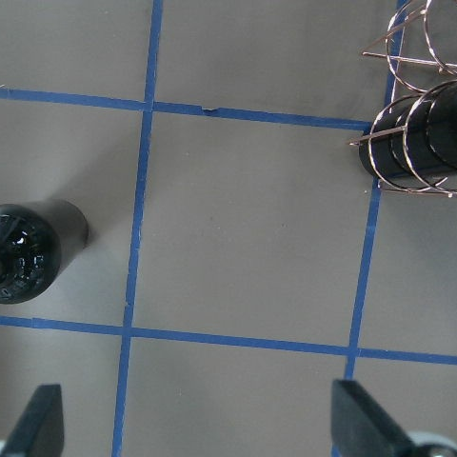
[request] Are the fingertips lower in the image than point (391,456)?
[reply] no
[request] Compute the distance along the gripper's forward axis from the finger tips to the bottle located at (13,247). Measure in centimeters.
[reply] ~13.3 centimeters
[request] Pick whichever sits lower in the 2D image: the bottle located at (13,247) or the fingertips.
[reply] the fingertips
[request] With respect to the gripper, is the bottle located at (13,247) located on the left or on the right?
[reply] left
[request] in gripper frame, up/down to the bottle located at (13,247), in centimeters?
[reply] 3.5 centimeters up
